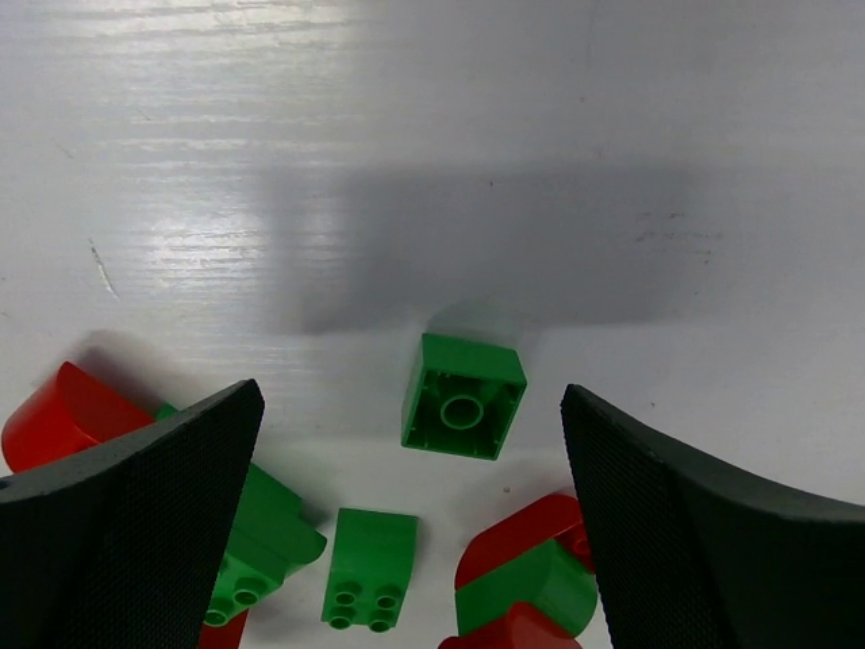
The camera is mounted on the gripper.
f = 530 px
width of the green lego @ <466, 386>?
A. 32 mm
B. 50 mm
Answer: A
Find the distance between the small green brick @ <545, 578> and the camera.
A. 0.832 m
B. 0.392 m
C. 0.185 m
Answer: C
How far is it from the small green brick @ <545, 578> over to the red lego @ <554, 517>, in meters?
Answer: 0.022 m
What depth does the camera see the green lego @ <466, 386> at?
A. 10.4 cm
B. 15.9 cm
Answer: B
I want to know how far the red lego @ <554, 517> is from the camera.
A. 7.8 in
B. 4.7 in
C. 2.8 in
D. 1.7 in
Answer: A
